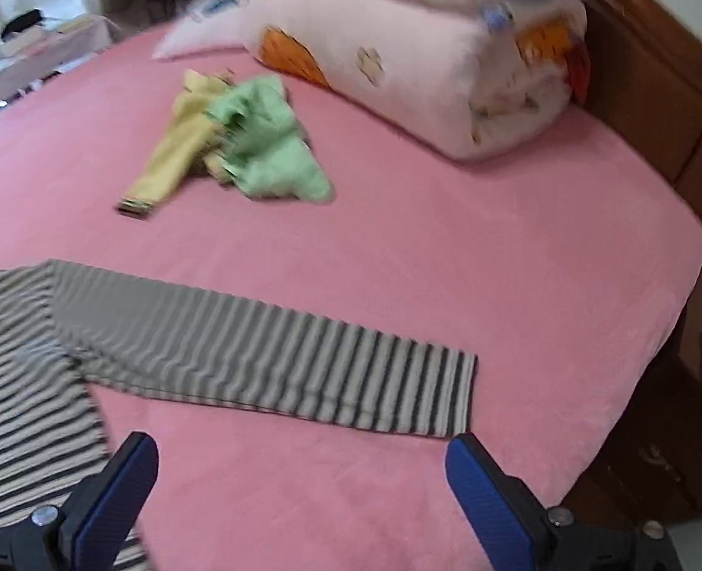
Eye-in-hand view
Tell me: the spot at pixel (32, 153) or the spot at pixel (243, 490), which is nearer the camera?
spot at pixel (243, 490)
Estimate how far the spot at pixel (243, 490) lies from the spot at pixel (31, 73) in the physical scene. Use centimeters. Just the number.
171.9
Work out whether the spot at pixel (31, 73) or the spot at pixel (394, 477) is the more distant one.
spot at pixel (31, 73)
